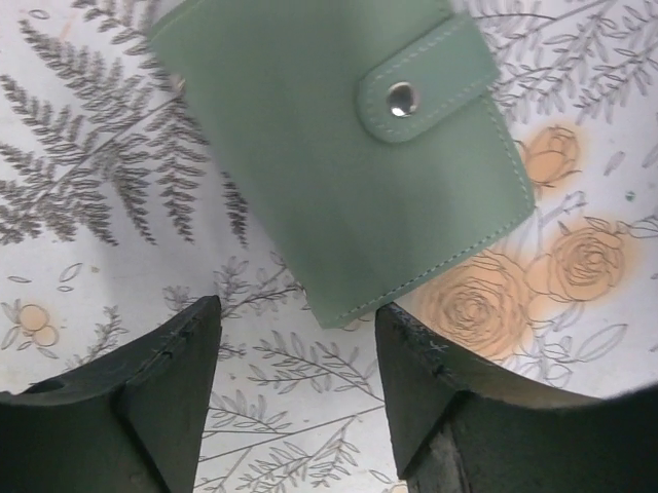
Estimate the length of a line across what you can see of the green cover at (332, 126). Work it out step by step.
Physical span ≈ 8.1 cm
Opposite edges: (236, 180), (482, 42)
Apparent span = √((482 - 236)² + (180 - 42)²) = 282 px
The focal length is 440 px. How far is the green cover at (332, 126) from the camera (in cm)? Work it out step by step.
Depth = focal length × physical span / apparent span = 440 × 8.1 / 282 = 12.6 cm
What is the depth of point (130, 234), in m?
0.147
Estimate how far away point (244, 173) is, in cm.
13.5
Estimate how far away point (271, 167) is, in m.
0.133
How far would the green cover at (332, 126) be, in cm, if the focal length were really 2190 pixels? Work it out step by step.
Depth = focal length × physical span / apparent span = 2190 × 8.1 / 282 = 62.9 cm
